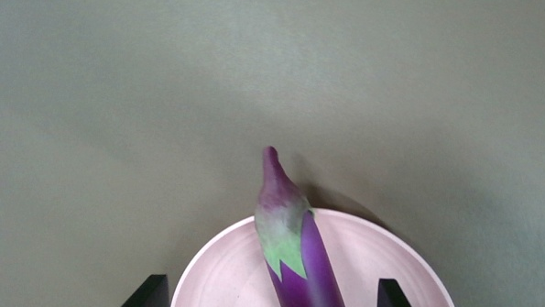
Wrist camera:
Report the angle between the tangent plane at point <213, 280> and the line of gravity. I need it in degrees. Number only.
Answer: 65
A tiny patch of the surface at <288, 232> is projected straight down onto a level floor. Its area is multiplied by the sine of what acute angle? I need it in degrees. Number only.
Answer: 68
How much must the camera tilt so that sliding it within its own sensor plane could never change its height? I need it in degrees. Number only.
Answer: 13
